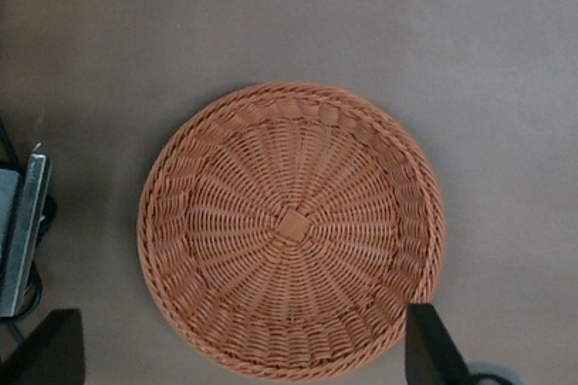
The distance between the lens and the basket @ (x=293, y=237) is 56.5 cm.
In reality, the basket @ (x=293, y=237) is 29.0 cm wide.
